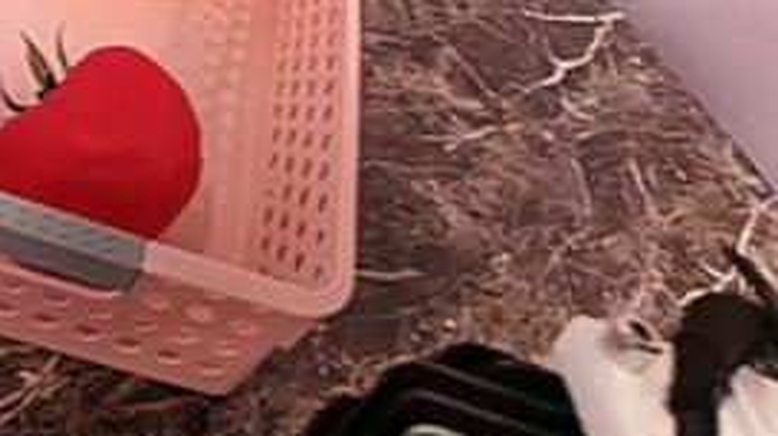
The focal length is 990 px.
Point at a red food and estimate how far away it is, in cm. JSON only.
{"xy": [104, 153], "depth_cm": 30.7}
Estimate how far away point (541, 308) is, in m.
0.46
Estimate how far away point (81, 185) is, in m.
0.31
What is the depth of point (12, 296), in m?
0.30
